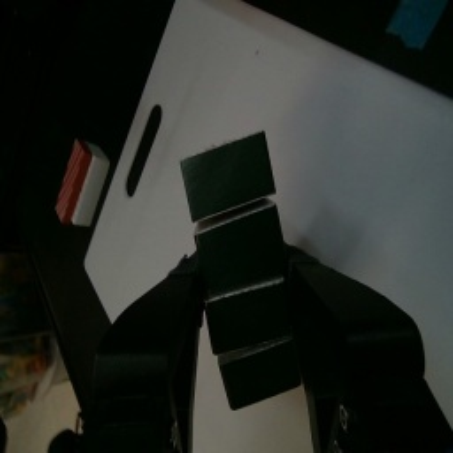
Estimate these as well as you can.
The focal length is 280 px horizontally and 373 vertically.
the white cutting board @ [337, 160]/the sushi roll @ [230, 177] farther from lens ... the white cutting board
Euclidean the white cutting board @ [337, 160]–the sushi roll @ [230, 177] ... 0.101m
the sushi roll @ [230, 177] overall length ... 0.034m
